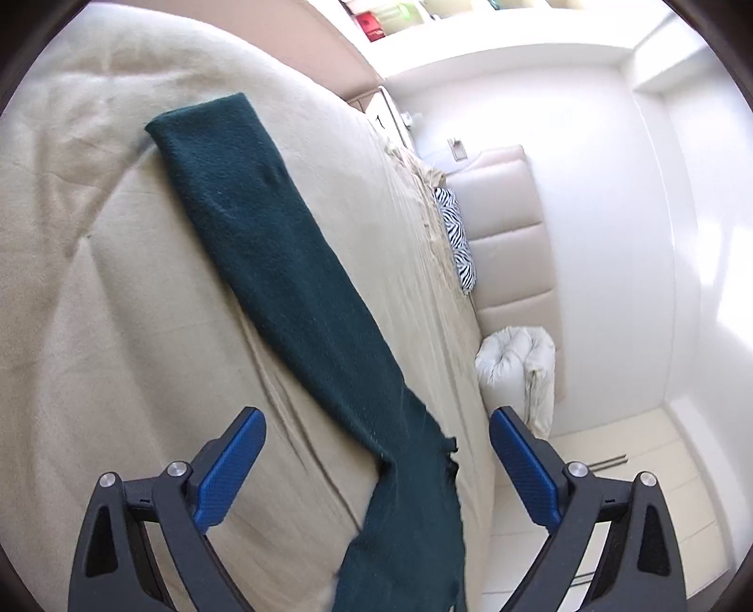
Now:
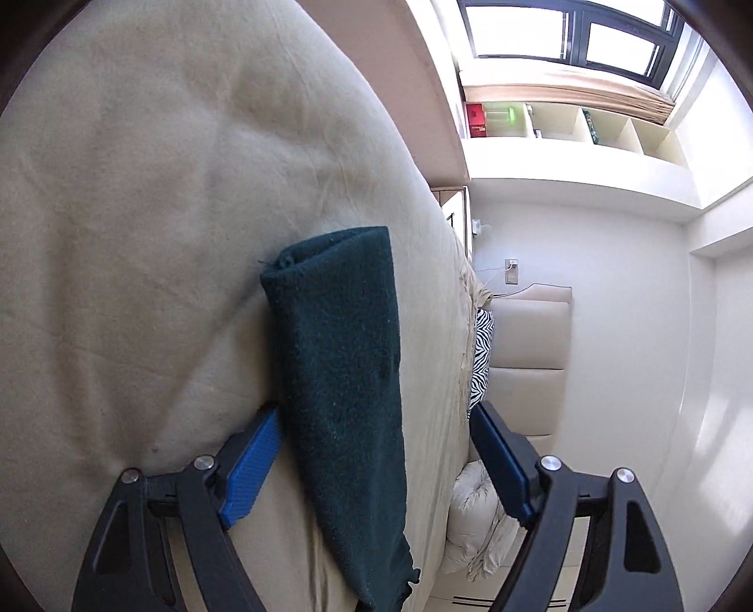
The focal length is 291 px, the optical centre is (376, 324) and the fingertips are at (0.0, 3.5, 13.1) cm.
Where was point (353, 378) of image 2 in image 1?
[234, 178]
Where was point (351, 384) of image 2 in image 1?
[234, 182]
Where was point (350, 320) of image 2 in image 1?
[222, 144]
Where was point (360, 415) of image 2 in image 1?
[252, 206]
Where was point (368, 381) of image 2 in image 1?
[252, 182]
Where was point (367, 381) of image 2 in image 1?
[250, 181]
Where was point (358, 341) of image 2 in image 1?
[233, 156]
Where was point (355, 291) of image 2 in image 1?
[221, 128]
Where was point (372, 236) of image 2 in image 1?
[228, 98]
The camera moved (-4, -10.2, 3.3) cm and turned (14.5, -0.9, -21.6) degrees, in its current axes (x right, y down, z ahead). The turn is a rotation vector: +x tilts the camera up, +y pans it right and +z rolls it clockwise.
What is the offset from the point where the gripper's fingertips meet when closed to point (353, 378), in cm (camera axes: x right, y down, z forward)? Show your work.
Match in image 1: (234, 178)
Lens distortion: too large to triangulate
Depth by eye ≈ 14.1 cm
Right of the camera = (x − centre x) × depth / focal length = (353 − 376) × 14.1 / 291 = -1.1 cm
Down from the camera = (y − centre y) × depth / focal length = (378 − 324) × 14.1 / 291 = 2.6 cm
Offset = (right, down, depth) − fingertips = (-1.1, 2.6, 14.1) − (0.0, 3.5, 13.1) = (-1.1, -0.9, 1.0) cm
Between the fingers? maybe
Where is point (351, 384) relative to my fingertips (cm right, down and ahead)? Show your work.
Match in image 1: (234, 182)
Lens distortion: too large to triangulate
Depth by eye ≈ 13.9 cm
Right of the camera = (x − centre x) × depth / focal length = (351 − 376) × 13.9 / 291 = -1.2 cm
Down from the camera = (y − centre y) × depth / focal length = (384 − 324) × 13.9 / 291 = 2.9 cm
Offset = (right, down, depth) − fingertips = (-1.2, 2.9, 13.9) − (0.0, 3.5, 13.1) = (-1.2, -0.6, 0.8) cm
Between the fingers? maybe
